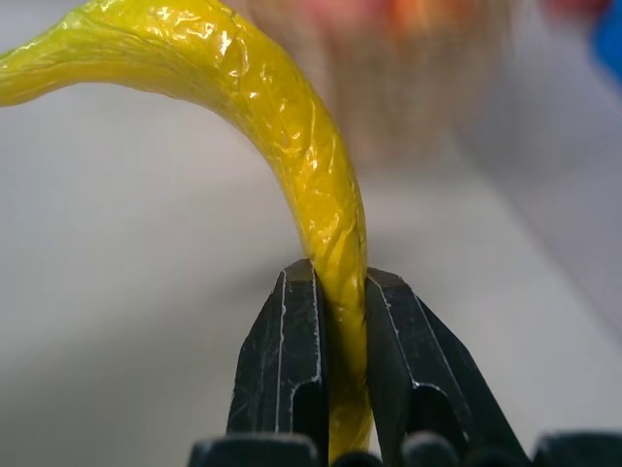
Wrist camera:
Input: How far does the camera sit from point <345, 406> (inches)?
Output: 3.3
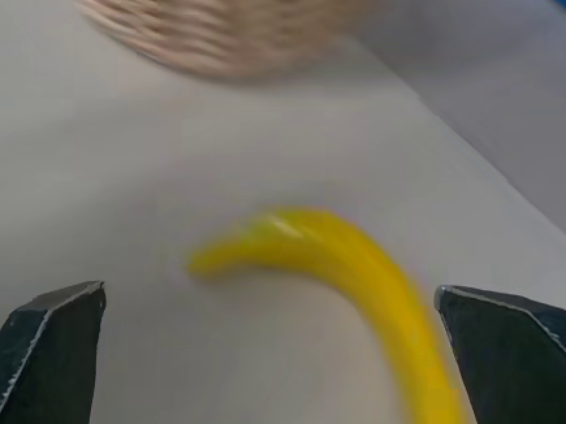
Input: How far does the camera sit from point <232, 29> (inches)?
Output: 10.7
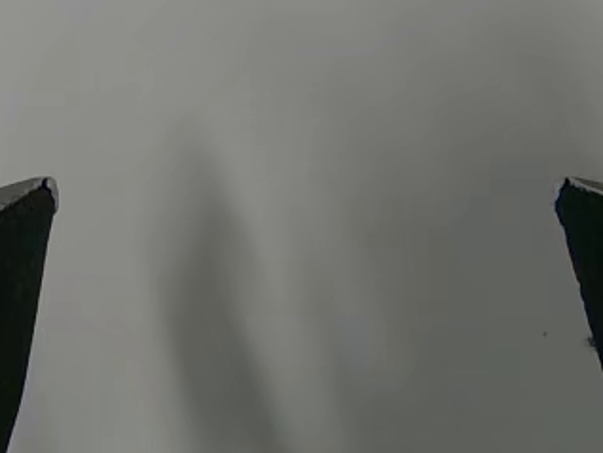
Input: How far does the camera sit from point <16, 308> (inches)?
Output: 3.4
